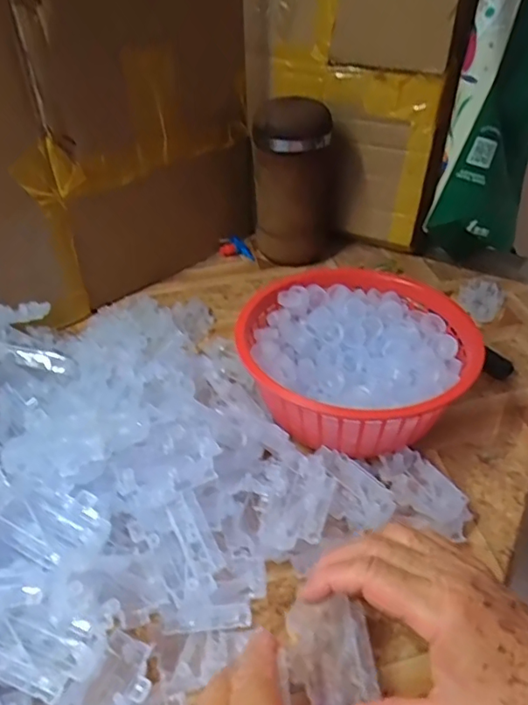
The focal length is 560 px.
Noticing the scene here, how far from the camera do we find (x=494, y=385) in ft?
1.687

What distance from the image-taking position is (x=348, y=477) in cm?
39.6

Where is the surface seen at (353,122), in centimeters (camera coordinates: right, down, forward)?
(11.0, -28.3, 68.7)

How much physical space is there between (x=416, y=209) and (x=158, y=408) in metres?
0.437

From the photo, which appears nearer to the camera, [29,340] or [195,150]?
[29,340]

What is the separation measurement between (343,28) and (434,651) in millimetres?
696

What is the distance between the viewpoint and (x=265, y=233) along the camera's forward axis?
2.289ft

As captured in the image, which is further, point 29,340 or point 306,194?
point 306,194

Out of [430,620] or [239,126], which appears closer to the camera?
[430,620]

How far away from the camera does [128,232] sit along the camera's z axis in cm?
62.3

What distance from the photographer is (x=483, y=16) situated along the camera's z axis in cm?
57.3

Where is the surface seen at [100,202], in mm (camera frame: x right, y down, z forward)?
(-172, -158, 590)

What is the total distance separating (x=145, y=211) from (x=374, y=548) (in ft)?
1.468

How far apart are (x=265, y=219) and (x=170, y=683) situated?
51.4 centimetres

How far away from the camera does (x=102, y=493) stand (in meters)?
0.358

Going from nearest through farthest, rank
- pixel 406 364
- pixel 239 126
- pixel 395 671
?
pixel 395 671, pixel 406 364, pixel 239 126

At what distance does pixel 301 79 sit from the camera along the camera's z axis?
67.2cm

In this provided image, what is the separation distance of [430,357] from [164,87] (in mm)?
384

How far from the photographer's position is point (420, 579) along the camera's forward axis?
0.933ft

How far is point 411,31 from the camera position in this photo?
2.072ft

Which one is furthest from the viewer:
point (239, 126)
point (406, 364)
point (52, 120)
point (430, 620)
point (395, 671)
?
point (239, 126)

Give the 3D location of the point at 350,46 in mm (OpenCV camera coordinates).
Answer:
(109, -385, 705)

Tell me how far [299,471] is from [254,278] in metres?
0.334
